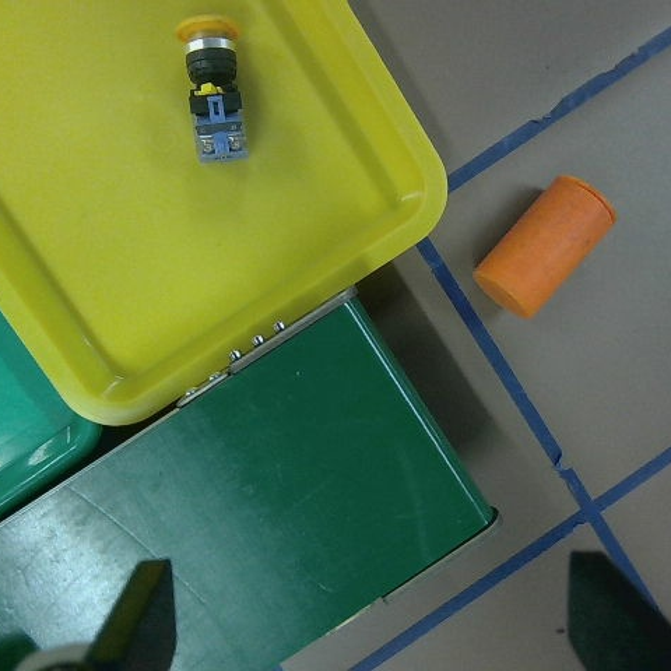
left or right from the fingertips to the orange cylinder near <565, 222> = right
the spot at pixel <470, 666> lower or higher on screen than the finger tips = lower
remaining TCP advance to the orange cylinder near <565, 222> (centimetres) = 23.9
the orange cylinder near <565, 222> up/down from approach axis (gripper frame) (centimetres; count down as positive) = -9.9
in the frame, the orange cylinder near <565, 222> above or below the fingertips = above
